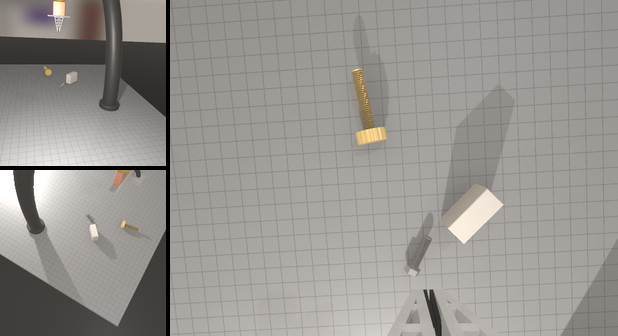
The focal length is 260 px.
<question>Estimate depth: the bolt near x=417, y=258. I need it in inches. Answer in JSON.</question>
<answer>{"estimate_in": 14.1}</answer>
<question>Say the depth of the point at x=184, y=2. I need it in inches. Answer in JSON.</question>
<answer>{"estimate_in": 13.9}</answer>
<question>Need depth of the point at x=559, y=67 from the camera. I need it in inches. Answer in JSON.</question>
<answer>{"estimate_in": 13.9}</answer>
